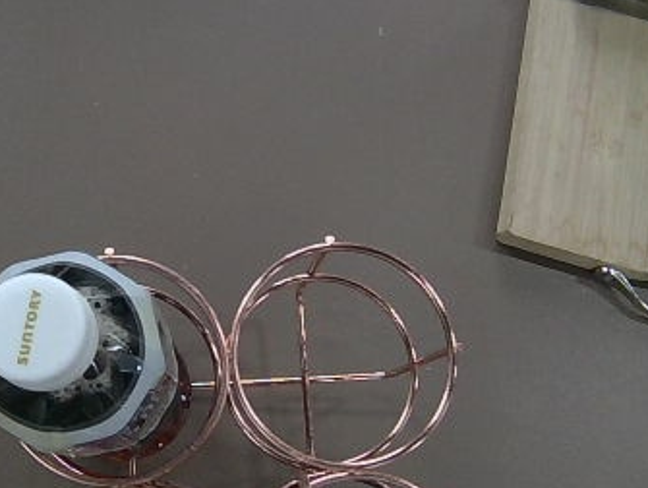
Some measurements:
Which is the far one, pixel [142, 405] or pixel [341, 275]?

pixel [341, 275]

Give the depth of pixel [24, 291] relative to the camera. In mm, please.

255 millimeters

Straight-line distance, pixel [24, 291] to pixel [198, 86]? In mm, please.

275 millimeters

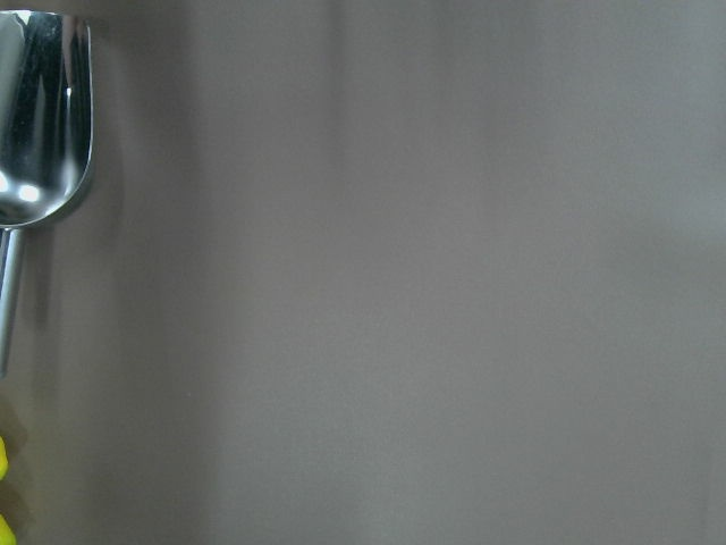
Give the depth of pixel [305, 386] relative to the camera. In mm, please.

378 millimeters

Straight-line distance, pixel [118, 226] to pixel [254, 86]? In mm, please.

135 millimeters

